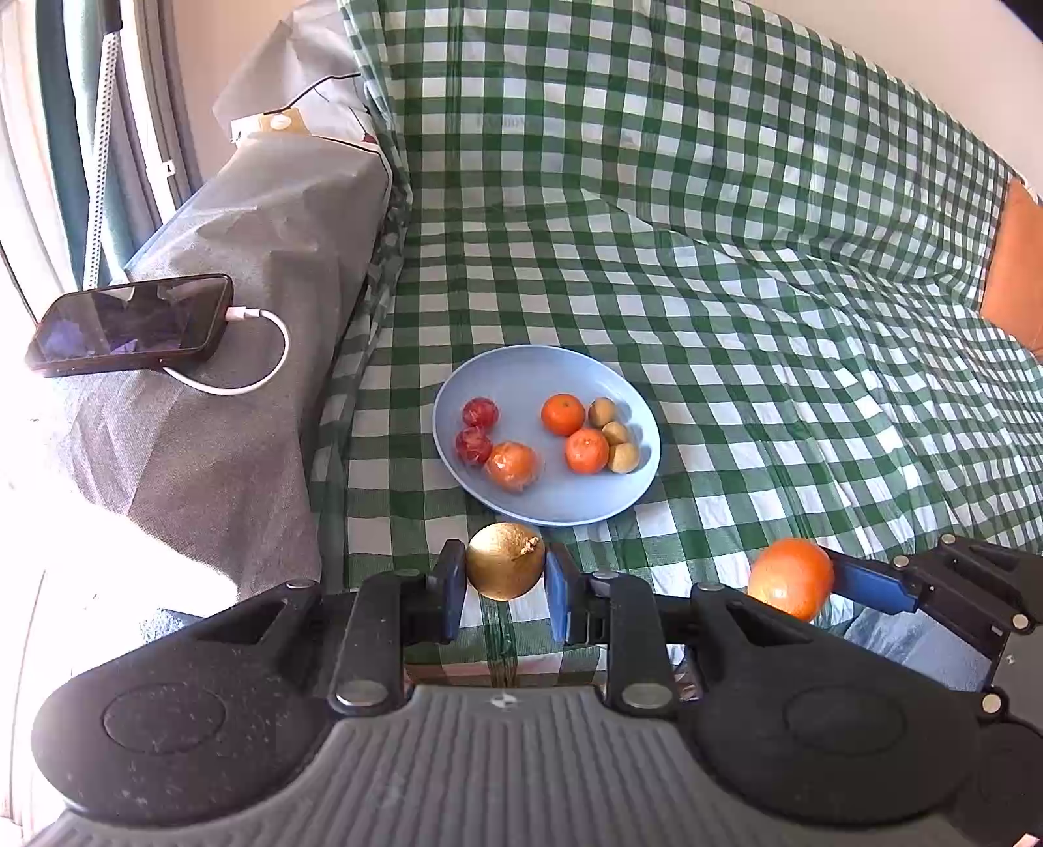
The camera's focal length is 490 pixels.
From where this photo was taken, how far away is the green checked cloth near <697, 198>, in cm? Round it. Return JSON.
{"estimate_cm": 67}

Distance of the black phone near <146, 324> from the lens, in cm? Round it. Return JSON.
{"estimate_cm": 23}

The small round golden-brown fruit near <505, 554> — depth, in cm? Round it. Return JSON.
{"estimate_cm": 13}

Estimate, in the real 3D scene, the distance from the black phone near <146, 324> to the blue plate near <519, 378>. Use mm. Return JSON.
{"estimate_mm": 325}

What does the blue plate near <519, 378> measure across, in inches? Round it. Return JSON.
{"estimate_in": 8}

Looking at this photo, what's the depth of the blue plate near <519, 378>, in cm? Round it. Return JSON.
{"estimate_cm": 46}

